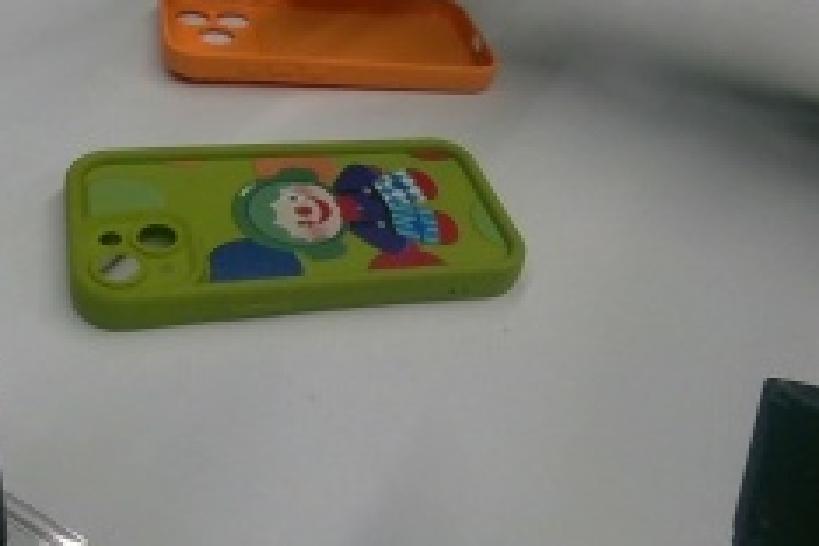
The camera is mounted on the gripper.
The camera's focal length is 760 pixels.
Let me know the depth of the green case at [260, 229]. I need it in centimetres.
approximately 25.2 cm
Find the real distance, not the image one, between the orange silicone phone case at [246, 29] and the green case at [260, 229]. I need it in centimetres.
approximately 15.3 cm
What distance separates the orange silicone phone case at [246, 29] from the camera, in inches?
approximately 14.0 in
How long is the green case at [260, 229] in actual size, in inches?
approximately 5.9 in
